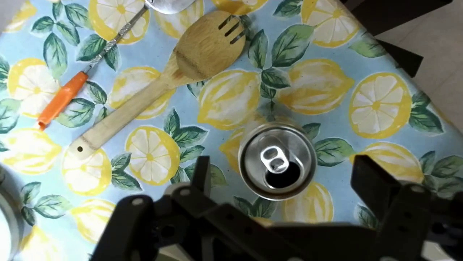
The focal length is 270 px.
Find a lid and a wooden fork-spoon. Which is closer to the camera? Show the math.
Lid: at (277, 158), depth ≈ 18.2 cm
Wooden fork-spoon: at (209, 46), depth ≈ 31.5 cm
Compare the depths: 18.2 < 31.5
Answer: lid
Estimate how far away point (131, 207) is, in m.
0.103
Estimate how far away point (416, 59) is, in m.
0.889
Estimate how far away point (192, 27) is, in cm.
31.0
